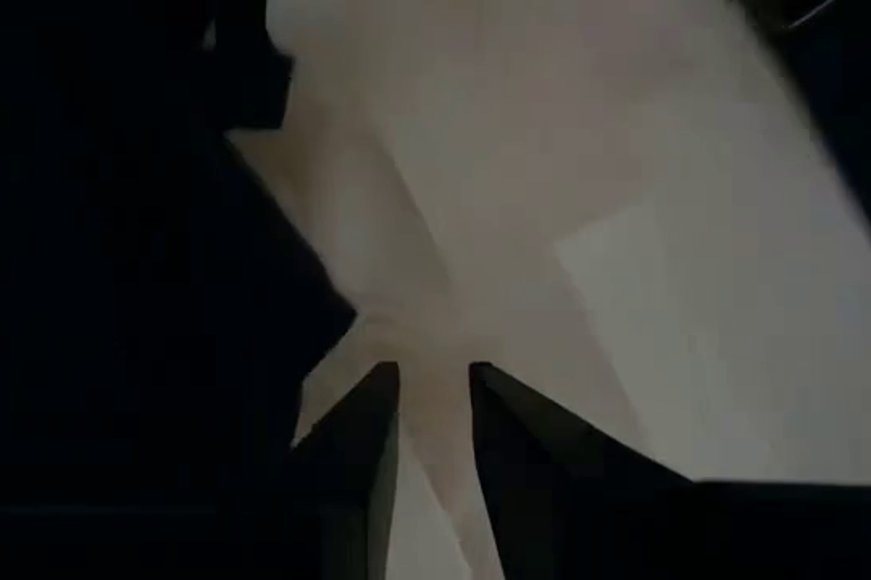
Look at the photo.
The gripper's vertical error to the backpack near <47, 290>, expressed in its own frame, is 0.1 cm up.
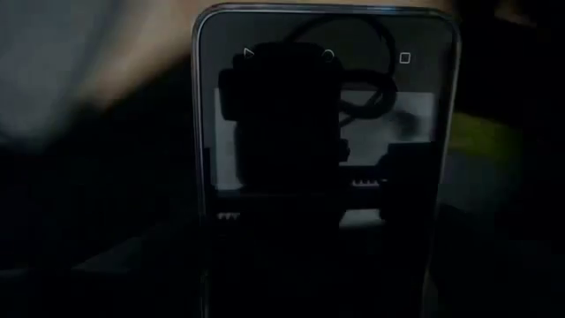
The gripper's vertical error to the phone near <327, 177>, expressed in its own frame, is 2.1 cm up.
